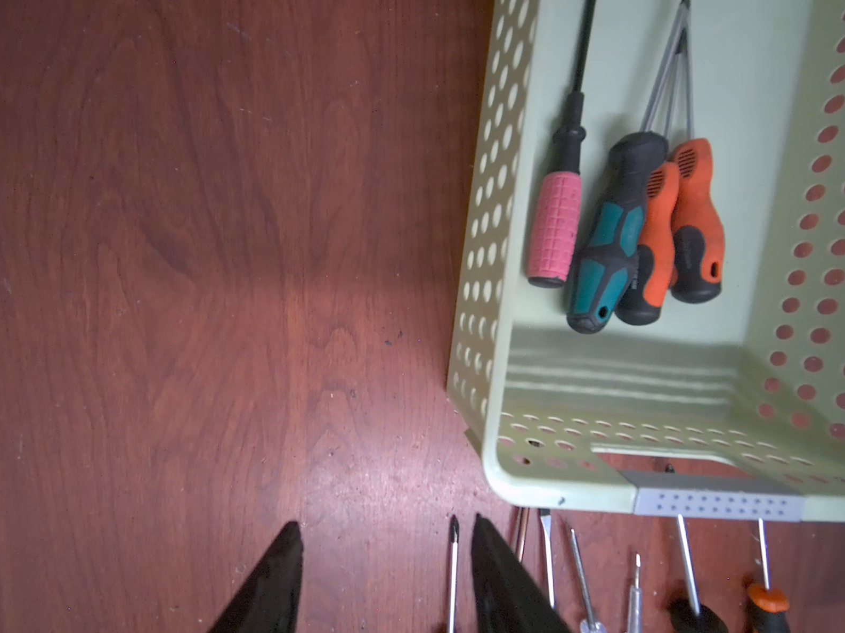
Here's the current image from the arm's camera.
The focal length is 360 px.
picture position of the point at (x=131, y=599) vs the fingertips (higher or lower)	Lower
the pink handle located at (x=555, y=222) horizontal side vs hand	Right
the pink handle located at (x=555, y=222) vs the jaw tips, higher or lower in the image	Higher
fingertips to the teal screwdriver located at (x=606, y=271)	162 millimeters
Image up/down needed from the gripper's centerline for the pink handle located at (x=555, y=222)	Up
